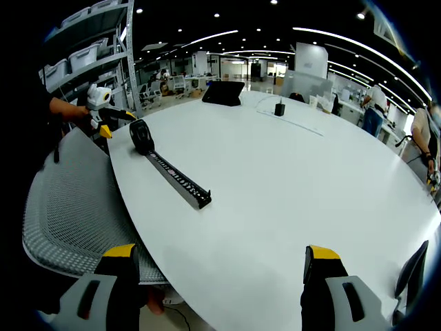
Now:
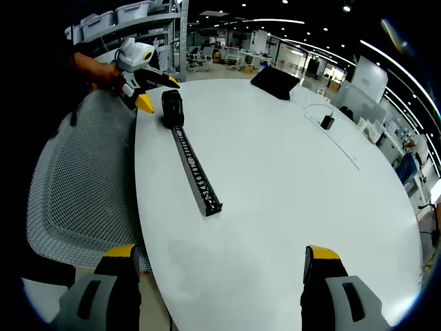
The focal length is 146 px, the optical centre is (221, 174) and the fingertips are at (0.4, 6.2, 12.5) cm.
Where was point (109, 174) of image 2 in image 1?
[98, 197]
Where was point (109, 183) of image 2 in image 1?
[100, 205]
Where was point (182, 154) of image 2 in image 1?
[161, 169]
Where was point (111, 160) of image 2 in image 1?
[96, 186]
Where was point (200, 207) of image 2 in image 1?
[190, 203]
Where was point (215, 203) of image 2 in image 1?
[203, 194]
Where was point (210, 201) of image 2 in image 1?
[198, 194]
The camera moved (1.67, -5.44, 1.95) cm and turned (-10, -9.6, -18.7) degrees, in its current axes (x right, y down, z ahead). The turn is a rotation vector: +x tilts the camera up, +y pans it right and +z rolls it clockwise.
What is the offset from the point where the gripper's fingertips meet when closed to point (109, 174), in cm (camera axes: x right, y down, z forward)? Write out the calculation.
Same point in image 1: (98, 197)
Lens distortion: too large to triangulate
Depth by eye ≈ 20.8 cm
Right of the camera ≈ -20.3 cm
Down from the camera ≈ 0.0 cm
From the fingertips = (right, down, depth) - fingertips = (-20.3, 0.0, 20.8) - (0.4, 6.2, 12.5) = (-20.7, -6.2, 8.3) cm
Is that point where the fingertips would close? no
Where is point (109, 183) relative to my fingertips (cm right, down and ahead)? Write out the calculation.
Same point in image 1: (100, 205)
Lens distortion: too large to triangulate
Depth by eye ≈ 19.9 cm
Right of the camera ≈ -19.4 cm
Down from the camera ≈ 1.5 cm
From the fingertips = (right, down, depth) - fingertips = (-19.4, 1.5, 19.9) - (0.4, 6.2, 12.5) = (-19.8, -4.7, 7.4) cm
Is that point where the fingertips would close? no
